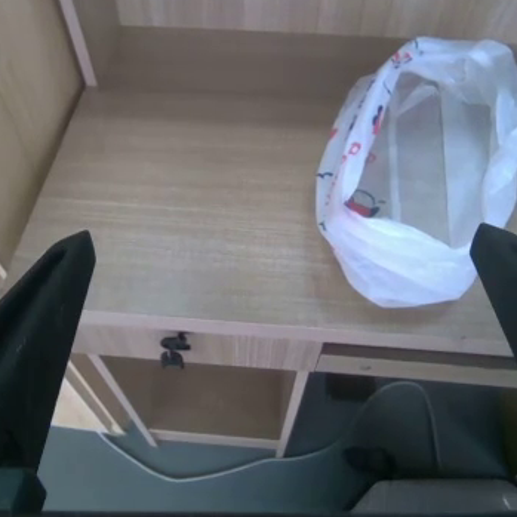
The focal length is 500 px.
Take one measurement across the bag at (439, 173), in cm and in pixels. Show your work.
True span: about 19.2 cm
Endpoints: (326, 148), (516, 191)
Span in pixels = sqrt((516 - 326)^2 + (191 - 148)^2) = 195 px
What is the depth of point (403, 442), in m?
1.10
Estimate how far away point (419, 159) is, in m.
0.57
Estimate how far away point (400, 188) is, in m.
0.55
